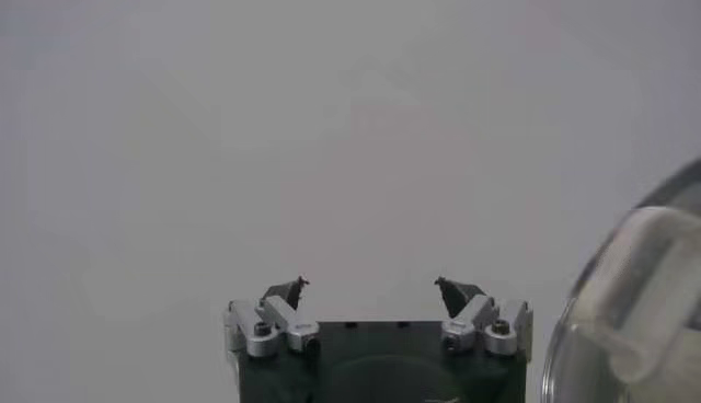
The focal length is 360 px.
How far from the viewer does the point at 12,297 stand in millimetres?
435

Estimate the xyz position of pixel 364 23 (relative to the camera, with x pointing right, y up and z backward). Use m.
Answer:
(0.016, 0.236, -0.472)

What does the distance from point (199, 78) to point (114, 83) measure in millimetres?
108

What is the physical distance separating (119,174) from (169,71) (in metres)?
0.14

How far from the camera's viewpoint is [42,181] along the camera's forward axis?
0.44 meters

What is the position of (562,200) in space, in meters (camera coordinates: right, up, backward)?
(0.275, 0.003, -0.469)

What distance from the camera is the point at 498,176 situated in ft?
1.54

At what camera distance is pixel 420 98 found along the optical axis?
47.4cm

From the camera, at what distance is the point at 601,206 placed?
1.536ft

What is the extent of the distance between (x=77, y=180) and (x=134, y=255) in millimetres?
118

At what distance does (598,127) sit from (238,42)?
487mm

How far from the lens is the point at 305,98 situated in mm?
464

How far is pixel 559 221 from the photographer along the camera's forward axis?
46.7cm

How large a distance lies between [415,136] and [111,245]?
40.8 cm

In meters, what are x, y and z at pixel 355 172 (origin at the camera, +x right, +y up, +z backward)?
(0.004, 0.039, -0.461)

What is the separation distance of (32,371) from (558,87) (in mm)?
756

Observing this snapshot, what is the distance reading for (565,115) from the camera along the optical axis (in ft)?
1.56

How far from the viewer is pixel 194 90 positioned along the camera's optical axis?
45.8 centimetres
